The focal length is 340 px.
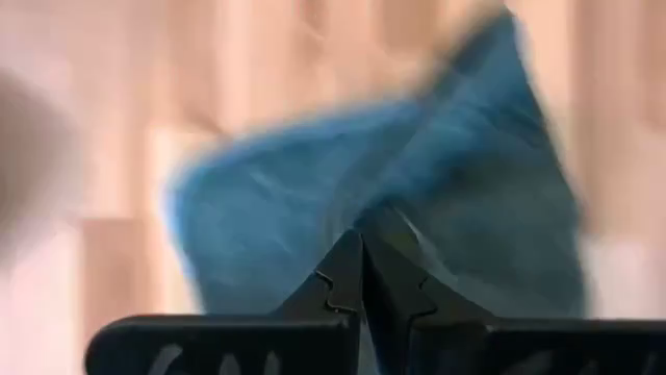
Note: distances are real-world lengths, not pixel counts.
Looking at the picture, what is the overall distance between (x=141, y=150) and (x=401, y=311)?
0.614ft

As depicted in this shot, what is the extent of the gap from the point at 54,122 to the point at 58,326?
4.70 inches

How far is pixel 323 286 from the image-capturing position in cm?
6.8

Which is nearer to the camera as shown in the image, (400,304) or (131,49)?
(400,304)

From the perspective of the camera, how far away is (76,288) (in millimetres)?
194

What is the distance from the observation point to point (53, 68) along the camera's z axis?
0.634 feet

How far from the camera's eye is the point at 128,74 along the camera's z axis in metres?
0.197

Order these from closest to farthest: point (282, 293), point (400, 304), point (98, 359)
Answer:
point (98, 359) < point (400, 304) < point (282, 293)

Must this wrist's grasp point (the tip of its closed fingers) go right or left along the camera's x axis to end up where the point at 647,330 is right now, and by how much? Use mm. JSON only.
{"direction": "right", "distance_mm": 23}

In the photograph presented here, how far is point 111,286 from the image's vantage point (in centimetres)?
19.3

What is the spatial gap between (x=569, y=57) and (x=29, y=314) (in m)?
0.361

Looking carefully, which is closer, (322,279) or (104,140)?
(322,279)

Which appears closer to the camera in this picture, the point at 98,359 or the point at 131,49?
the point at 98,359

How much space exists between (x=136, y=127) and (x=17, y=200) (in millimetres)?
81

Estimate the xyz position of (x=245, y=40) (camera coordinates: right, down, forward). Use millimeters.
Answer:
(-54, -90, 201)

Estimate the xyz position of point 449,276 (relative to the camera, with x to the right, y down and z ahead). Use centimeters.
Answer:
(6.0, 4.6, 17.8)

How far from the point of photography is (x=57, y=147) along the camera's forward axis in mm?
195

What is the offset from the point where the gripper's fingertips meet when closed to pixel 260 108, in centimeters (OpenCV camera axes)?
(-5.4, -6.6, 8.6)

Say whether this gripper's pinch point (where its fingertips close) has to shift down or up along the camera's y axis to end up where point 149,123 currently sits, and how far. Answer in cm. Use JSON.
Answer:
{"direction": "up", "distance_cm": 5.8}

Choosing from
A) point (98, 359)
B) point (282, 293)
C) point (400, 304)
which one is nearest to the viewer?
point (98, 359)

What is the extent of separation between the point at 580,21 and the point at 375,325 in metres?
0.234

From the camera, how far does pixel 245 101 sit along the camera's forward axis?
0.196 metres

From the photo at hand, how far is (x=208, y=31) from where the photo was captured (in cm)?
20.1

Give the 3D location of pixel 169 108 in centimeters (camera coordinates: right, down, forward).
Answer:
(-9.8, -4.8, 19.6)

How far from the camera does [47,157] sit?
195 millimetres

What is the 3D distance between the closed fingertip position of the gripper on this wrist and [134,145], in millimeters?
160
